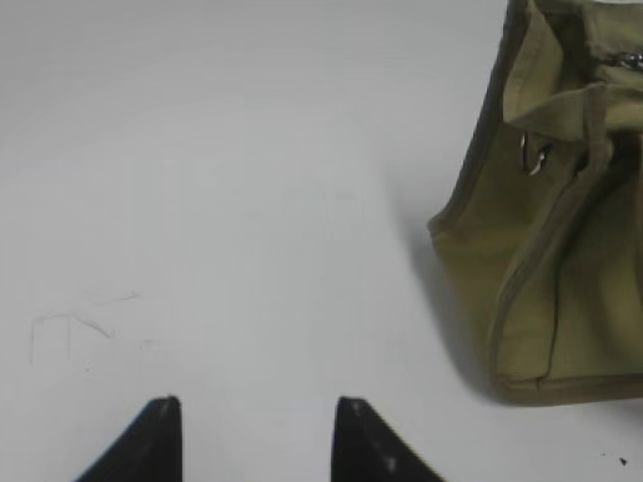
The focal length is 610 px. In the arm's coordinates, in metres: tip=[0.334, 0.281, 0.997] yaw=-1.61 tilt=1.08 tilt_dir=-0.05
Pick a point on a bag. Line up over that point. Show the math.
Bag: pixel (557, 237)
Going straight down, the gripper lands: below the picture
Error right in the picture: about 0.138 m
Error up in the picture: about 0.147 m
Picture right, in the arm's axes = (cos(yaw), sin(yaw)) = (cos(-1.61), sin(-1.61)) = (-0.039, -0.999)
Picture up, in the arm's axes = (-sin(yaw), cos(yaw)) = (0.999, -0.039)
Move = error right * picture right + error up * picture up = 0.138 * (-0.039, -0.999) + 0.147 * (0.999, -0.039) = (0.141, -0.144) m
Goal = tip + move = (0.334, 0.281) + (0.141, -0.144) = (0.475, 0.137) m
Distance to move = sqrt(0.141^2 + (-0.144)^2) = 0.202 m
Lined up before moving (within 0.02 m)? 0.202 >= 0.02, so no
